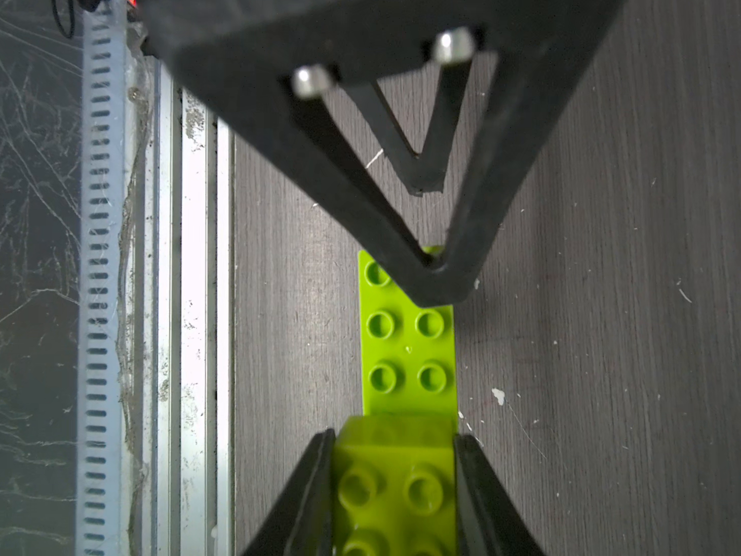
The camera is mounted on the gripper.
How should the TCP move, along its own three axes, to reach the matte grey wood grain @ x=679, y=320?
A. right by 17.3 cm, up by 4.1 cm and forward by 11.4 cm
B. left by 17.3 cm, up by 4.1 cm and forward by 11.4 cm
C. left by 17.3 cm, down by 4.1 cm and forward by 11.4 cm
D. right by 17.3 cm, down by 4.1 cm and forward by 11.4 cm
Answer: D
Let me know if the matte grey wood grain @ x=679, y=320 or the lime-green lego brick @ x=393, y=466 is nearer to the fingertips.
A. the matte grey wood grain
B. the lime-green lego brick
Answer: B
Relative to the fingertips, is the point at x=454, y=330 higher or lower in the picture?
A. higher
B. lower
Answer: A
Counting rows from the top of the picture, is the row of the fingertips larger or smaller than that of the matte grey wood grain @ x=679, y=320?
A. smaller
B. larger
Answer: B
